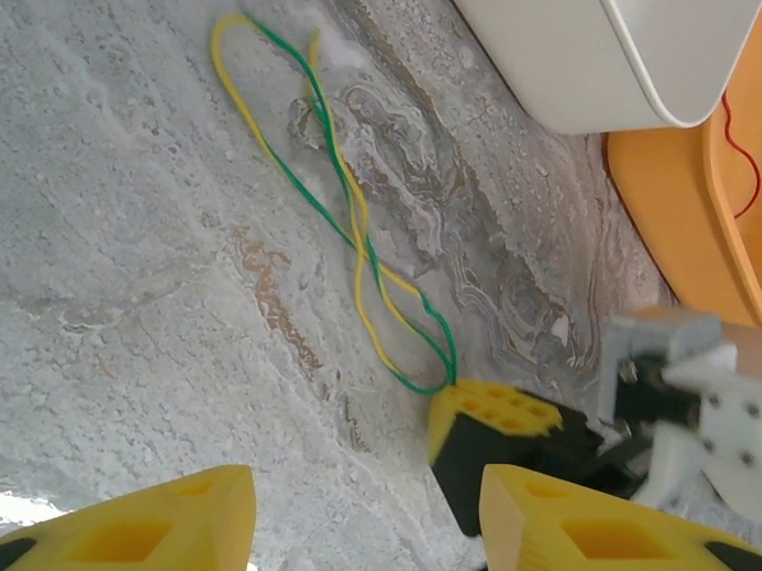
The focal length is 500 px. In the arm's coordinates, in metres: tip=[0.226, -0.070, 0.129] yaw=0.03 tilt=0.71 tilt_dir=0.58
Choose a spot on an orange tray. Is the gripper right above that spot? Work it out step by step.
Orange tray: at (683, 182)
Going straight down, the gripper lands at: (181, 373)
Offset right in the picture ≈ 0.276 m
Offset up in the picture ≈ 0.086 m
Picture right, in the arm's axes = (cos(yaw), sin(yaw)) = (cos(0.03), sin(0.03)) = (1.000, 0.030)
Picture up, in the arm's axes = (-sin(yaw), cos(yaw)) = (-0.030, 1.000)
Move = offset right · picture right + offset up · picture up = 0.276 · (1.000, 0.030) + 0.086 · (-0.030, 1.000) = (0.273, 0.094) m
Goal = tip + move = (0.226, -0.070) + (0.273, 0.094) = (0.499, 0.024) m
Distance to move = √(0.273² + 0.094²) = 0.289 m
Lined up (within 0.02 m)? 0.289 ≥ 0.02, so no
